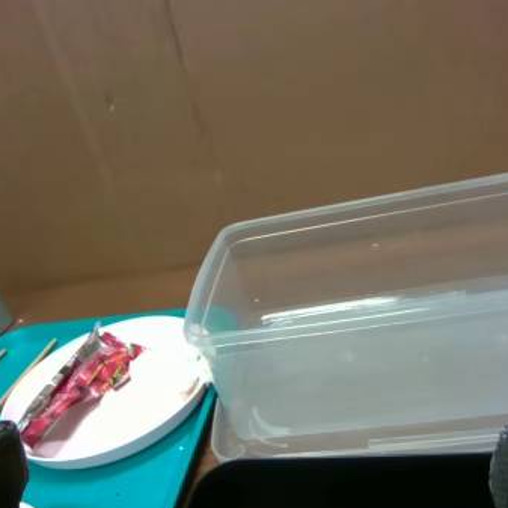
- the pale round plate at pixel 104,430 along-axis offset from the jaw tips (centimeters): 23
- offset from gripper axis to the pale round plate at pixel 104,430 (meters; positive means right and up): [-0.12, -0.21]
